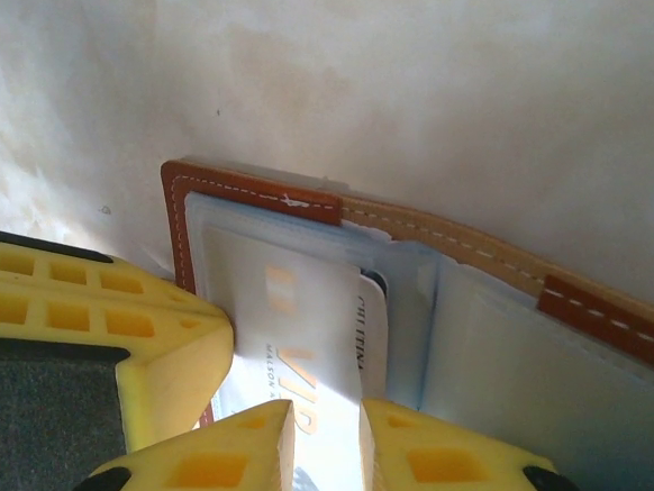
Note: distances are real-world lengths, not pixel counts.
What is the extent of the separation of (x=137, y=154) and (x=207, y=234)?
0.04 metres

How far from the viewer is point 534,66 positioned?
0.217ft

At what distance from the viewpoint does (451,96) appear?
0.07 metres

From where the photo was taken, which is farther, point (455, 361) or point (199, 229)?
point (199, 229)

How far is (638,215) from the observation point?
0.07 meters

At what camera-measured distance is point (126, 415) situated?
3.22 inches

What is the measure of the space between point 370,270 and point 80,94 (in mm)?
112

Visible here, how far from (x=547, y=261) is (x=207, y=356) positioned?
7.6cm

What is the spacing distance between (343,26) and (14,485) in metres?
0.10

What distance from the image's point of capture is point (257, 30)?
0.09 meters

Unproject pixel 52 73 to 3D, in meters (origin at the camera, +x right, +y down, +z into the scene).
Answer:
(-0.089, -0.056, 0.143)

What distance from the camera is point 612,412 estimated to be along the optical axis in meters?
0.07

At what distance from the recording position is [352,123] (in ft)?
0.28

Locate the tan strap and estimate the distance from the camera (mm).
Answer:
[448,232], 81 mm

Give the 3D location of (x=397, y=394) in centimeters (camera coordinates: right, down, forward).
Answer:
(1.5, 3.2, 9.4)

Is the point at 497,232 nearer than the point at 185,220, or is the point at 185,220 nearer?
the point at 497,232

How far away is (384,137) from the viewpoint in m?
0.08

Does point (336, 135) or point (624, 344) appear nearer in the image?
point (624, 344)
